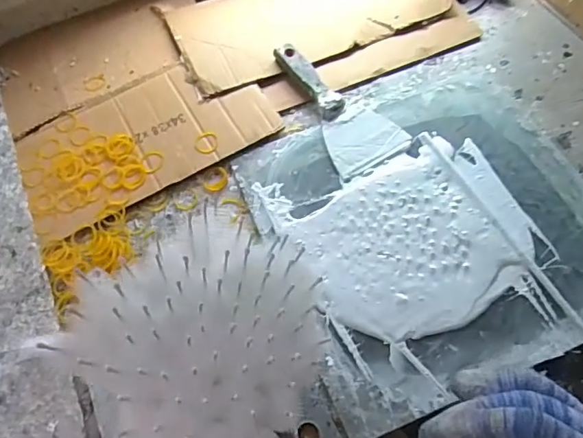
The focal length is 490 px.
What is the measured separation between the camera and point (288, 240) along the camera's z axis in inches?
20.31

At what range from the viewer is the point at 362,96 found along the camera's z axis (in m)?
0.612

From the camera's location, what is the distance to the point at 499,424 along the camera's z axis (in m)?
0.229

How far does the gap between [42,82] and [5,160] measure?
0.430 ft

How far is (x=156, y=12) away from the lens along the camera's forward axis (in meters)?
0.695

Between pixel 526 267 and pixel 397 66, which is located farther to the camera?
pixel 397 66

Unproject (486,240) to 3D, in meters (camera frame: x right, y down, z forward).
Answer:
(0.200, 0.022, 0.502)

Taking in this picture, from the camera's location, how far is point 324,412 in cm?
44.1

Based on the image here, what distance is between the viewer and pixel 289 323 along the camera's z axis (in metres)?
0.278

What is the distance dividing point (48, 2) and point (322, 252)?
0.504 meters

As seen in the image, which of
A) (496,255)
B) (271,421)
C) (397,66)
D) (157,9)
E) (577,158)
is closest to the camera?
(271,421)

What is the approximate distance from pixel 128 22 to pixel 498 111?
51.5 centimetres

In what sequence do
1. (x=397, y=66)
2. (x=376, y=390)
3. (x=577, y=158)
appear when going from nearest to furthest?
1. (x=376, y=390)
2. (x=577, y=158)
3. (x=397, y=66)

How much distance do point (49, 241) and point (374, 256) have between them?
355mm

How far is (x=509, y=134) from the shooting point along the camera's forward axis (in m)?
0.568

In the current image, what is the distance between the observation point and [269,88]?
24.28 inches

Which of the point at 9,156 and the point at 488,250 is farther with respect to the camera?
the point at 9,156

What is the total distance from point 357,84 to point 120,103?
304mm

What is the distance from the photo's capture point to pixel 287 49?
61.6 cm

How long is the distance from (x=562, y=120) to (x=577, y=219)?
0.131m

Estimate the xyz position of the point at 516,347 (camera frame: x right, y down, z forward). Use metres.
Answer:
(0.210, 0.120, 0.455)

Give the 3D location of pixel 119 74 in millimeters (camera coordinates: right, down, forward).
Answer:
(-229, -192, 652)

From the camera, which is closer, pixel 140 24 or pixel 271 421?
pixel 271 421
